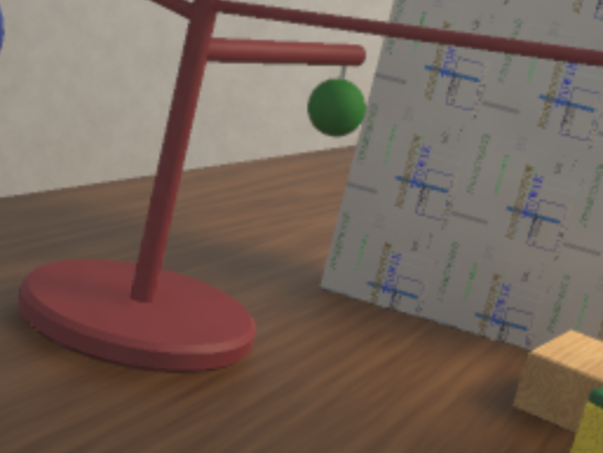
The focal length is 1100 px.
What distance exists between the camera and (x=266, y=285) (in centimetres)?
66.2

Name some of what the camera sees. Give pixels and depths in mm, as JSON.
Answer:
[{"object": "box", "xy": [545, 149], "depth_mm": 639}, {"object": "block", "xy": [571, 376], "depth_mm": 544}, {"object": "ball", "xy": [336, 106], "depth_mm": 580}]

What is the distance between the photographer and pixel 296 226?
2.700 ft

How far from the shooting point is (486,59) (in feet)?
2.086

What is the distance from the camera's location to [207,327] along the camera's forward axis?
525 mm

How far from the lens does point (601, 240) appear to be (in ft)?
2.108

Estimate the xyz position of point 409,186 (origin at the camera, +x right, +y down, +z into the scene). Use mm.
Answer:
(64, -24, 658)

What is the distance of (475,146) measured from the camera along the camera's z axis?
64.6 cm

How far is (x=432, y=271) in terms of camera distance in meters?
0.665

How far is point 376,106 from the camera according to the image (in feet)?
2.143

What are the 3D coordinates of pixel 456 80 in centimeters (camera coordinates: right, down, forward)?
(9.0, -8.5, 64.1)
